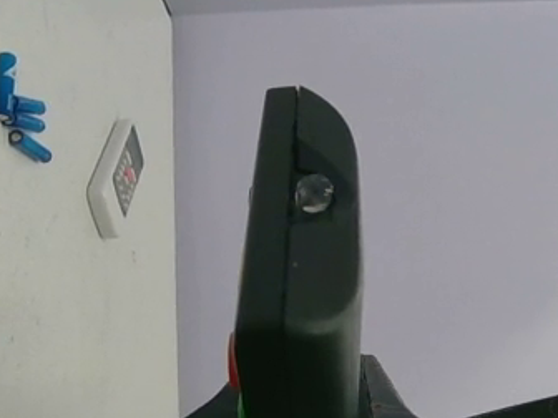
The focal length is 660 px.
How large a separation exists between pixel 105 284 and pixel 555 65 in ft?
2.360

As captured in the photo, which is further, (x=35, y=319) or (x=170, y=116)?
(x=170, y=116)

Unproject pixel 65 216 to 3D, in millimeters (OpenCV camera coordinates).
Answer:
(-163, 7, 520)

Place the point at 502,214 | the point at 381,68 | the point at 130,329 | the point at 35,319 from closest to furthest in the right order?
the point at 35,319 < the point at 130,329 < the point at 502,214 < the point at 381,68

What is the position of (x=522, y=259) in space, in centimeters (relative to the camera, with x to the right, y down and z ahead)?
(33.4, 6.8, 87.0)

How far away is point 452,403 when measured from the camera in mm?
820

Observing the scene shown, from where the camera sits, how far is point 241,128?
0.957 metres

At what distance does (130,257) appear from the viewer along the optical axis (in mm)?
678

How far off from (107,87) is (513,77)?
1.938 feet

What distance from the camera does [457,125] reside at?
934mm

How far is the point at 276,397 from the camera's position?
0.072 m

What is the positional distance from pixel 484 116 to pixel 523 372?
36.6 cm

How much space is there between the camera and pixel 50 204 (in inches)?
19.43

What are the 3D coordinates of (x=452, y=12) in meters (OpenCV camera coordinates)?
(0.259, -0.291, 0.987)

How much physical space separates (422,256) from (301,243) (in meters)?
0.828

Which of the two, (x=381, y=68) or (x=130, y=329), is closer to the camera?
(x=130, y=329)

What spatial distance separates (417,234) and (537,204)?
17.5 centimetres

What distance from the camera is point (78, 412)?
0.500 m

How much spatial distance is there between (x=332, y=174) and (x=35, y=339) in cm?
40.5

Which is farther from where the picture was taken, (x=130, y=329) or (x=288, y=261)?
(x=130, y=329)

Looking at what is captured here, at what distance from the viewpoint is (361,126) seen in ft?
3.099

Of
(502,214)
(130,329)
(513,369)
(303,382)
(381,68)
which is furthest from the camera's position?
(381,68)

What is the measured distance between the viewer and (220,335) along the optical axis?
86.9 cm
